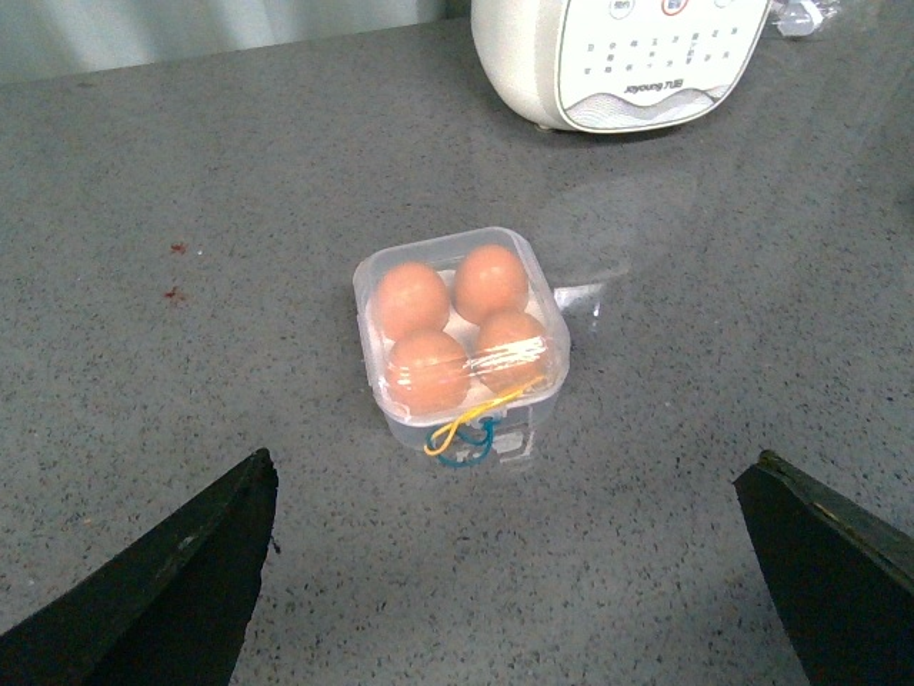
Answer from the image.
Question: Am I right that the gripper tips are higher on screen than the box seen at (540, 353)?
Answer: No.

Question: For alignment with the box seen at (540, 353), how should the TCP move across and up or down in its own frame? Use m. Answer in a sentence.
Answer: In the tool frame, pointing the fingers straight at the box seen at (540, 353) calls for a shift of 0.031 meters to the right and 0.066 meters down.

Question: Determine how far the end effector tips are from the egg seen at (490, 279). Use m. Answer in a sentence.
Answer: The gap between the jaw tips and the egg seen at (490, 279) is about 0.204 meters.

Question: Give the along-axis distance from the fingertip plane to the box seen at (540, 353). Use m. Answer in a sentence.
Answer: Depth-wise, along the approach, the box seen at (540, 353) lies in front of the fingers by 0.155 meters.

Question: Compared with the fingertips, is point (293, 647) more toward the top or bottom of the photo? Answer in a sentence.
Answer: Point (293, 647) is closer to the bottom edge than the fingertips.

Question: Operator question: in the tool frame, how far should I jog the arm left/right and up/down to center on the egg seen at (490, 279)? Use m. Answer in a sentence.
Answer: In gripper coordinates, pointing the fingers straight at the egg seen at (490, 279) calls for a shift of 0.009 meters to the right and 0.047 meters down.

